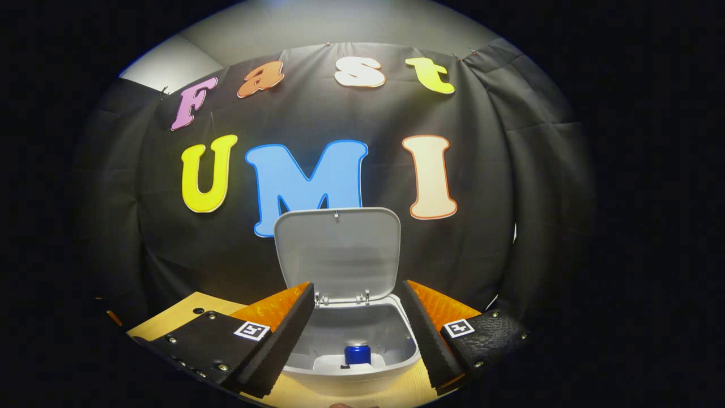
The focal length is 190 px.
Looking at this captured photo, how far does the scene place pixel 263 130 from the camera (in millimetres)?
473

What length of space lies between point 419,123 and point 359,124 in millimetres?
193

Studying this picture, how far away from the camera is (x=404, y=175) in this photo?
1.651ft

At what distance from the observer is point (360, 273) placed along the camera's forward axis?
11.50 inches

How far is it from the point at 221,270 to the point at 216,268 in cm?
2.3

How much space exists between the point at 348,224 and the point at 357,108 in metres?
0.444

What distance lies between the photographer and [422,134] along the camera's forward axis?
0.501 m

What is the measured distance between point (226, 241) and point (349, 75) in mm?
787

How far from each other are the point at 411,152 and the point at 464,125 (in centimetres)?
26.5

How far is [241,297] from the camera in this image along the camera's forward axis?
19.68 inches

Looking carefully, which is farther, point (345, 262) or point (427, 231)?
point (427, 231)

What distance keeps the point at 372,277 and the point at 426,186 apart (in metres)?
0.346

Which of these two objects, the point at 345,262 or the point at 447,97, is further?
the point at 447,97

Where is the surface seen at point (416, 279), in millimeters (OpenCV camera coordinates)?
(190, 263, 528)

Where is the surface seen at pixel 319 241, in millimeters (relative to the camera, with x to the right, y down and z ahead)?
(-57, 57, 264)

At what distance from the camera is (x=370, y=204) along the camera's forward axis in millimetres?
500

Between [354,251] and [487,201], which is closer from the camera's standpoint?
[354,251]

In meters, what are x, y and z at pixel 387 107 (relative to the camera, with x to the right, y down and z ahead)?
(0.096, -0.367, 0.493)

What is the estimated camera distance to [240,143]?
466 millimetres

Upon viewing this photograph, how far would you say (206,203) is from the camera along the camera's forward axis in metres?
0.464

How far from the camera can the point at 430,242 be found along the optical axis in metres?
0.521
